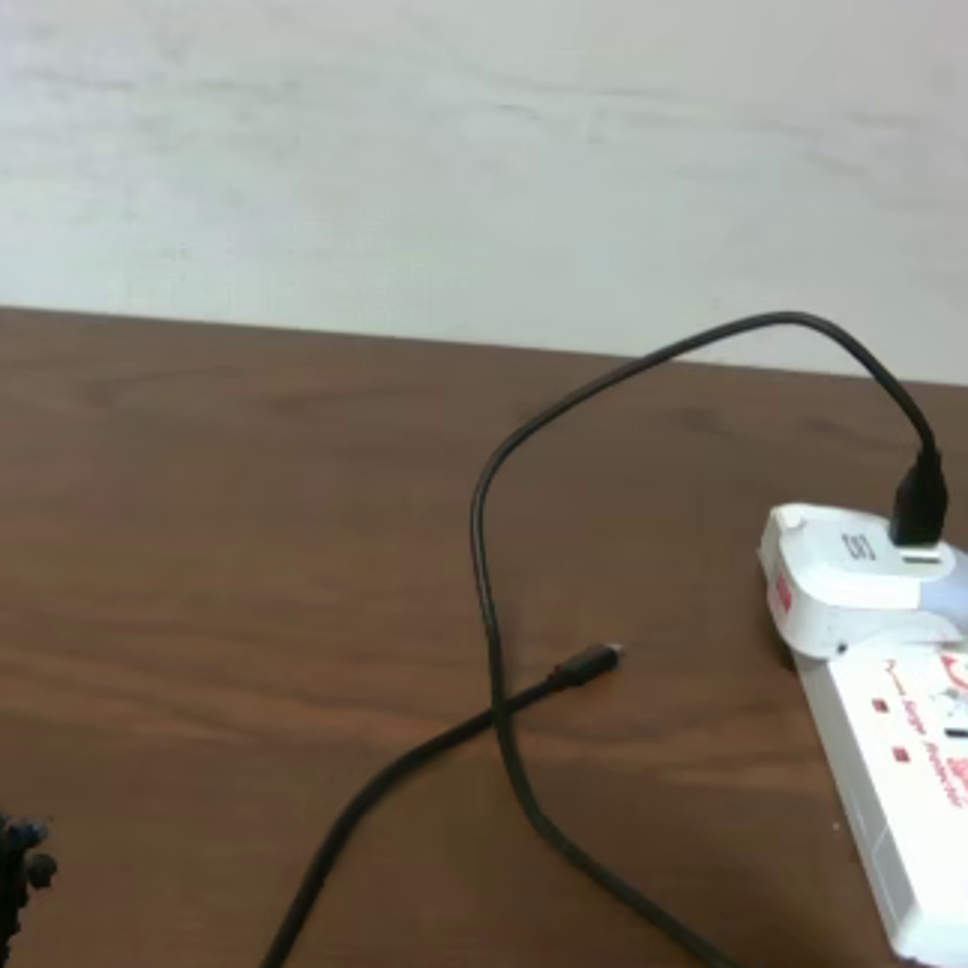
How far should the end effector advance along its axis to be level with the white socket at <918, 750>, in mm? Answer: 194 mm.
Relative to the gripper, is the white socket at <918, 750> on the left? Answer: No.
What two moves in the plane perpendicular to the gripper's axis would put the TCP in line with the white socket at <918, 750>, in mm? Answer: Right by 144 mm / down by 129 mm.
